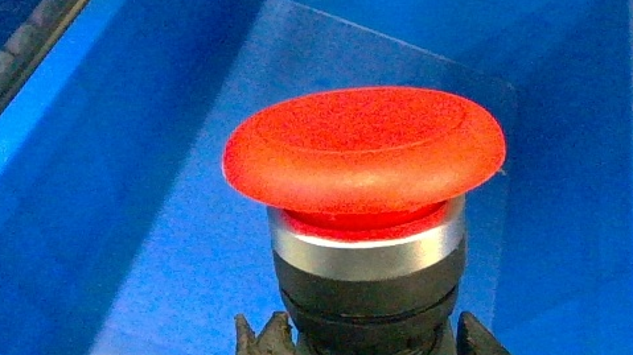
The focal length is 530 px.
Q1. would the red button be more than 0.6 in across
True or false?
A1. true

